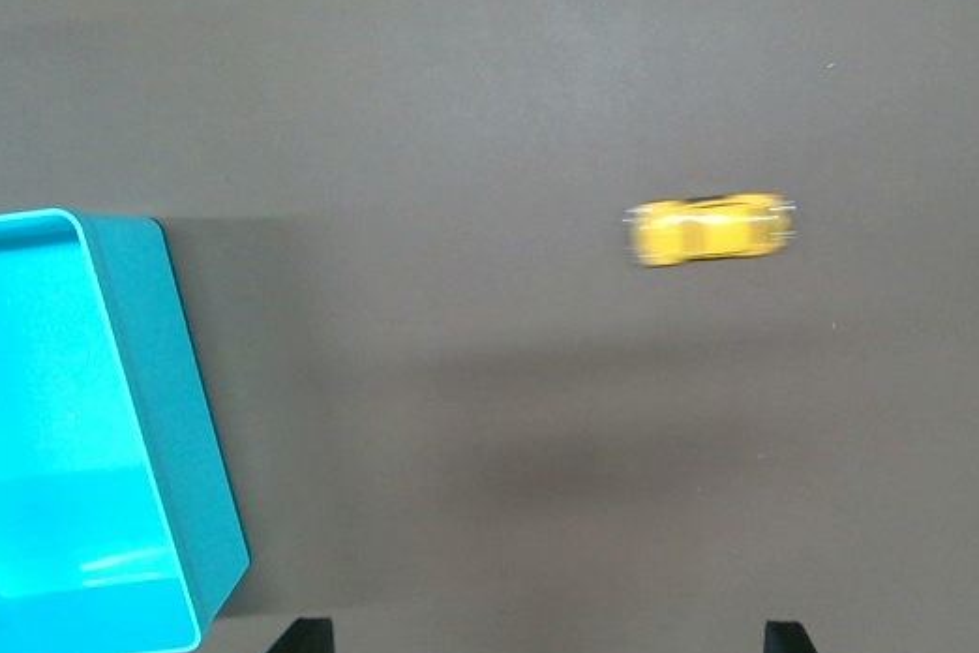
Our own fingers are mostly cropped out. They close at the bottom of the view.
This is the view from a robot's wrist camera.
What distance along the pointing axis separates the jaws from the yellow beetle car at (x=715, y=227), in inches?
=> 16 inches
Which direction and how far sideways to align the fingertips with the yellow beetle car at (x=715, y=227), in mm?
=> 98 millimetres right
